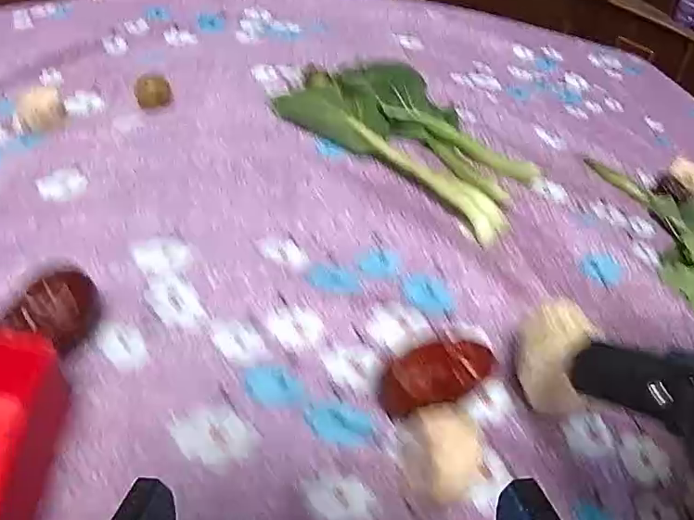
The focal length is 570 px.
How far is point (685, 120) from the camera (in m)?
0.480
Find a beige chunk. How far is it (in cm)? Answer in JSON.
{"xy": [558, 328], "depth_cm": 19.5}
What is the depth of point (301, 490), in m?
0.176
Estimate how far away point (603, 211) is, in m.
0.319
